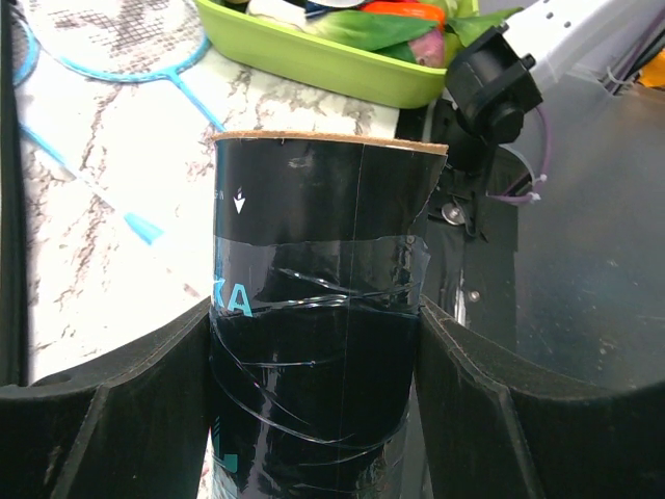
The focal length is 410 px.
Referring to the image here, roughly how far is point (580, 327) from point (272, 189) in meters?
0.434

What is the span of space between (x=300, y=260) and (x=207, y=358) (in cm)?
4.6

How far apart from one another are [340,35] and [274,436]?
0.479 meters

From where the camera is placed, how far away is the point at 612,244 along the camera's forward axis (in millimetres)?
489

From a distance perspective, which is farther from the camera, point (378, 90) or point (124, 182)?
point (378, 90)

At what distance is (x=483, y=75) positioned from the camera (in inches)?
14.91

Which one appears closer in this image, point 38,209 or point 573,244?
point 38,209

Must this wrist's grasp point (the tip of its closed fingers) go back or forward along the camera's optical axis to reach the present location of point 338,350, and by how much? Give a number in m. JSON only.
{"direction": "back", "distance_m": 0.048}

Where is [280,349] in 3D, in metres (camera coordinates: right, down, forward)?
(-0.014, 0.024, 0.101)

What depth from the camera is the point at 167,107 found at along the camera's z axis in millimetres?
462

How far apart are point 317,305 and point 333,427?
3.3 cm

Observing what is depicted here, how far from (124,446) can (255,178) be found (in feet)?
0.202

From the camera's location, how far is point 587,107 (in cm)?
61.6

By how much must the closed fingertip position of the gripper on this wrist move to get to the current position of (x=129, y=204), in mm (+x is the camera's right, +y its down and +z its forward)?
(-194, -67, 244)

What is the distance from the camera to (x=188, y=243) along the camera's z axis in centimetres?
38.5

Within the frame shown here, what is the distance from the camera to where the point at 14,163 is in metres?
0.368

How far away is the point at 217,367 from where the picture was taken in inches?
4.52

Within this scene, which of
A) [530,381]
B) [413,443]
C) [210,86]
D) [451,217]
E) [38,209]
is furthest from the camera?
[210,86]

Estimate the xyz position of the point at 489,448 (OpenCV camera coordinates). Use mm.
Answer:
(26, 33, 69)

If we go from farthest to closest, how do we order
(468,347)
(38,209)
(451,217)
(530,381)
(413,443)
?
1. (451,217)
2. (38,209)
3. (413,443)
4. (468,347)
5. (530,381)

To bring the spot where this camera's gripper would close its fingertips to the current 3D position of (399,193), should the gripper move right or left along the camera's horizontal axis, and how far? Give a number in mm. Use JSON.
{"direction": "right", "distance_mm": 22}

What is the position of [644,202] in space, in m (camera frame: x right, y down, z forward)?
(0.414, -0.070, 0.538)

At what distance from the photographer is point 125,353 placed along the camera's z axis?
0.092m

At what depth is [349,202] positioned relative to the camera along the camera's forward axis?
3.76 inches

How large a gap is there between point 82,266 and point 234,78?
29.1cm

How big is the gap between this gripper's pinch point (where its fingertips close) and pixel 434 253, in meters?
0.307

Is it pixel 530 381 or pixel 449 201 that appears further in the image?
pixel 449 201
